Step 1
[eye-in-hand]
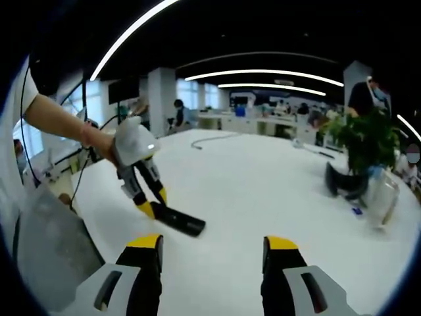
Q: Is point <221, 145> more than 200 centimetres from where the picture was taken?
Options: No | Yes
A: No
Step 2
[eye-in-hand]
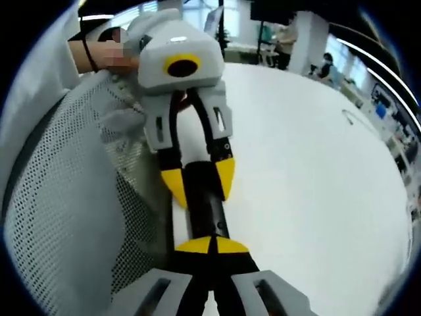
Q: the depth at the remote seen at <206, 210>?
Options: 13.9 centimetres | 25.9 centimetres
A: 13.9 centimetres
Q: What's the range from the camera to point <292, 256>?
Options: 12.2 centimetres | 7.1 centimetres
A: 12.2 centimetres
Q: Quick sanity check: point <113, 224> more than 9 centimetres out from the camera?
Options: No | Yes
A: Yes
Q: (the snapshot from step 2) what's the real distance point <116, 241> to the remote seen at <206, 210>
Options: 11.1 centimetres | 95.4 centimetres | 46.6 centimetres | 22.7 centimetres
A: 11.1 centimetres
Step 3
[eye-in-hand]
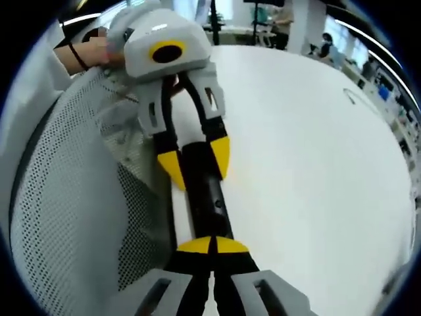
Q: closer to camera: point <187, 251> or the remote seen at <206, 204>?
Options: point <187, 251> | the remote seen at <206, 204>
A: point <187, 251>
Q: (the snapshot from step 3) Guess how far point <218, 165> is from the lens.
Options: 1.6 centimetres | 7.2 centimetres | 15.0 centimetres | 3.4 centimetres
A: 15.0 centimetres
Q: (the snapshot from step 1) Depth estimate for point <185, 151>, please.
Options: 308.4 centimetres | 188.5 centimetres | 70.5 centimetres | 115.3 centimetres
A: 70.5 centimetres
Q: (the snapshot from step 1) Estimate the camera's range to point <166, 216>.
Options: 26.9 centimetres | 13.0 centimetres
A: 26.9 centimetres
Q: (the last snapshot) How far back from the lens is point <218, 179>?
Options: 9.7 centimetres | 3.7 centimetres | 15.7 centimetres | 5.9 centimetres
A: 15.7 centimetres
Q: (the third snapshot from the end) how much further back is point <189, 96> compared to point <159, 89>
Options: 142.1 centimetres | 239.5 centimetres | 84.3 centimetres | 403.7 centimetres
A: 142.1 centimetres
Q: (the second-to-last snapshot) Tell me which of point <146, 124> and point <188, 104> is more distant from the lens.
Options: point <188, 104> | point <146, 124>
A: point <188, 104>
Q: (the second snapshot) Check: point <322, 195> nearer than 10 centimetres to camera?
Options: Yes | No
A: No
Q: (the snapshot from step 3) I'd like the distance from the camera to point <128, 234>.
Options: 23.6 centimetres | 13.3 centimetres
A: 13.3 centimetres
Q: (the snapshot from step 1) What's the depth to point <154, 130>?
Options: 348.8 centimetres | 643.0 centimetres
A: 348.8 centimetres
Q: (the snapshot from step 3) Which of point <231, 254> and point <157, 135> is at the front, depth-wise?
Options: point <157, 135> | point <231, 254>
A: point <231, 254>
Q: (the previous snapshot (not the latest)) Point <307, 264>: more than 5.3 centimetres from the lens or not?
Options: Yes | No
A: Yes
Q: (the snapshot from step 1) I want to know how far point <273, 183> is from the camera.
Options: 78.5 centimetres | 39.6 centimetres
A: 39.6 centimetres
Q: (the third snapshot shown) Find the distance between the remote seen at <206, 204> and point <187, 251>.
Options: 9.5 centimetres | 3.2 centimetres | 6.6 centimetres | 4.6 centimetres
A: 6.6 centimetres
